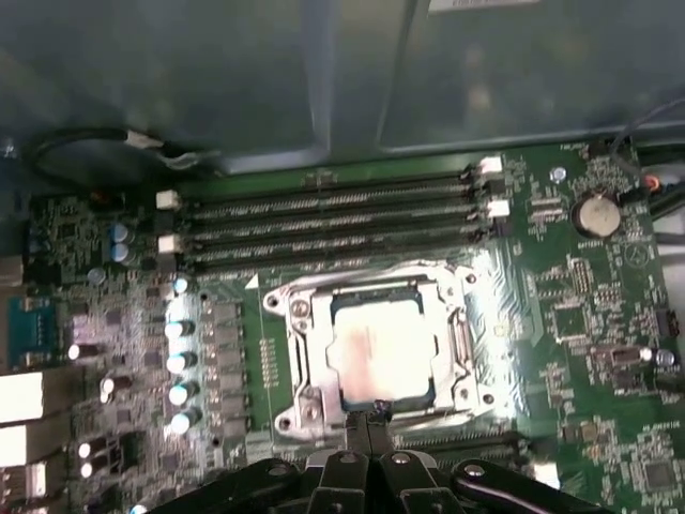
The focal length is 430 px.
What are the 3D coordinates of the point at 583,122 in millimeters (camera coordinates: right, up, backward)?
(114, 66, -197)

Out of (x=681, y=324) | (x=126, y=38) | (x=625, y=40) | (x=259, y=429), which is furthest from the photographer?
(x=681, y=324)

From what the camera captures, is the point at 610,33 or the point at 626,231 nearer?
the point at 610,33

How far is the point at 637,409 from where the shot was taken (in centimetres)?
19.9

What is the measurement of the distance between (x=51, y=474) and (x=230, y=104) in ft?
0.566

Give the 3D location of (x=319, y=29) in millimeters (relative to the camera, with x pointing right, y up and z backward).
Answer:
(-6, 63, -114)

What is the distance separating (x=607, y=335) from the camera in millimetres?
203

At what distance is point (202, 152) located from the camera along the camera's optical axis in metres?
0.189

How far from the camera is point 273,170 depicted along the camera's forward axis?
0.689ft

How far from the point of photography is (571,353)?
20.2 centimetres

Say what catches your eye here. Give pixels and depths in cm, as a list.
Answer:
- motherboard (599,322): 20.4 cm
- socket (375,347): 19.2 cm

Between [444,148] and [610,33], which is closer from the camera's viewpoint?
[610,33]

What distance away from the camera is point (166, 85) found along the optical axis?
0.441 feet

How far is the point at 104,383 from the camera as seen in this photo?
0.606 feet

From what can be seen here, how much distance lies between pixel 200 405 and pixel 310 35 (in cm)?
16.1

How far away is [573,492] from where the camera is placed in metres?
0.194

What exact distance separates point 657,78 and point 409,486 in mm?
177

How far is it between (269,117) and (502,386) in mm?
158
